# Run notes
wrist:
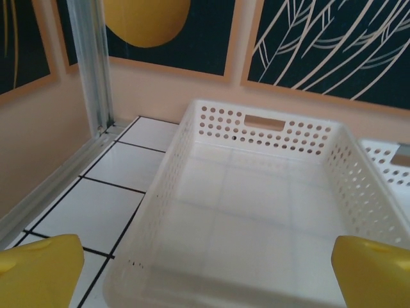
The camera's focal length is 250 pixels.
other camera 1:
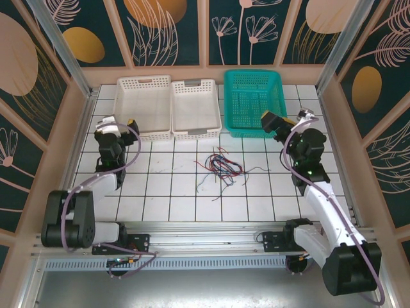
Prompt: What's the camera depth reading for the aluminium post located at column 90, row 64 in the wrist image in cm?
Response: 44.8 cm

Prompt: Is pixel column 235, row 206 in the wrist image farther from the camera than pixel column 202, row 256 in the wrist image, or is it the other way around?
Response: pixel column 235, row 206 in the wrist image

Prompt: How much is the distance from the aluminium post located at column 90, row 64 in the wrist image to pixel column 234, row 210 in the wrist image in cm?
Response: 35.5 cm

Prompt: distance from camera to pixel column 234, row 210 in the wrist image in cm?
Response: 34.0 cm

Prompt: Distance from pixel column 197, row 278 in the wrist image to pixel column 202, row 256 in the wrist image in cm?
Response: 2.6 cm

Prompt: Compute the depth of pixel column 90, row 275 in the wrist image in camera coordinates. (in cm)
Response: 25.3 cm

